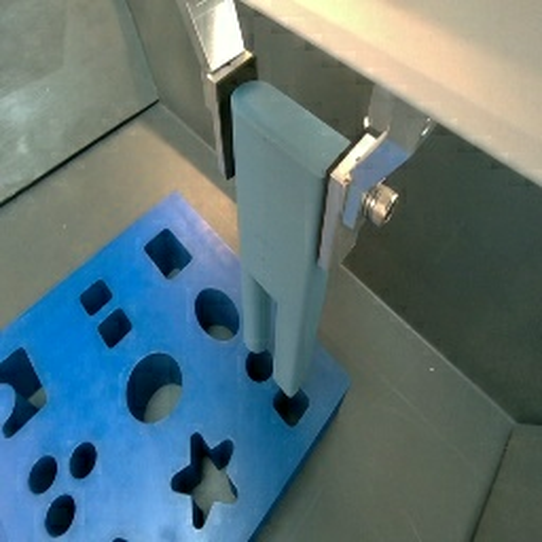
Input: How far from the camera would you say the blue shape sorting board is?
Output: 26.6 centimeters from the camera.
